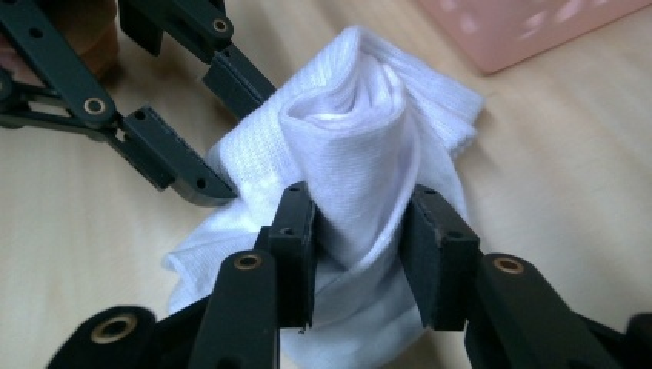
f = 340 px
**Not the pixel distance, the real one: how far is the point at (443,169) from the point at (168,288)?
A: 110mm
B: 190mm**
A

**How far does the camera sit from the point at (257,103)?
A: 218mm
B: 125mm**
B

**How far does the point at (349,260) lie from the point of view of this shot?
A: 83mm
B: 40mm
C: 354mm
D: 172mm**
A

**I want to know how far the point at (349,260) is from the point at (88,114).
A: 84mm
B: 39mm
C: 181mm**
A

**How far would I have to move to get from the point at (595,160) to the point at (257,103) in a straight line?
A: 121mm
B: 40mm
C: 70mm**
A

**Please tell me whether the point at (88,114) or the point at (595,160) is farther from the camera.
A: the point at (595,160)
B: the point at (88,114)**
A

**Judging by depth only, is the point at (168,288) nearer to the viewer than the point at (352,231)?
A: Yes
B: No**
B

**Estimate depth: the point at (443,169).
A: 48mm
B: 96mm
C: 24mm**
B

